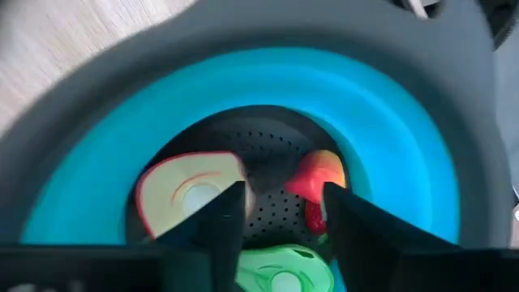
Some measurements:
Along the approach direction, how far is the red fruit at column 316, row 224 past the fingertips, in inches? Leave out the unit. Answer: 1.9
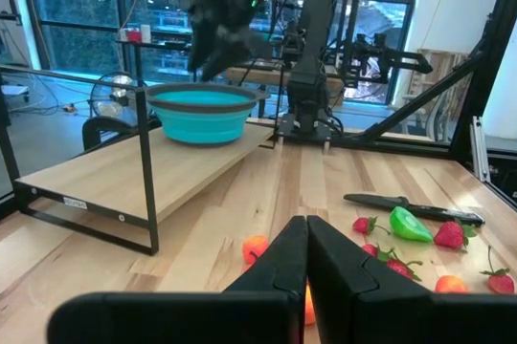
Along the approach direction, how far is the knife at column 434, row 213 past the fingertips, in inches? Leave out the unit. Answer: 12.8
